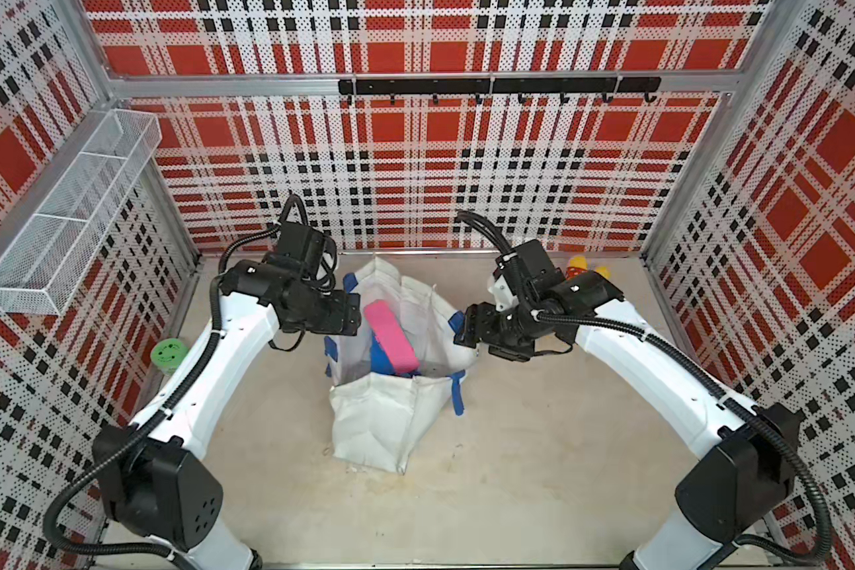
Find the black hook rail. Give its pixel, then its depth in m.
(515, 90), 0.909 m
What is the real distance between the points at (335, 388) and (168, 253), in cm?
70.5
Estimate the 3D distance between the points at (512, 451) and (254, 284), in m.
0.596
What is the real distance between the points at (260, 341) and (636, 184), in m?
0.963
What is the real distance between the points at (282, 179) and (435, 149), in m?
0.354
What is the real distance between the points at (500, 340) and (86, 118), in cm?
81.8
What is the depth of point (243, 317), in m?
0.528
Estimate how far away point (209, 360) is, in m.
0.490
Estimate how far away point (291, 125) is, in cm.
100.3
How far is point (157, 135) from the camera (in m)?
0.927
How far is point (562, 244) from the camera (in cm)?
125.5
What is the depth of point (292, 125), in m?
1.005
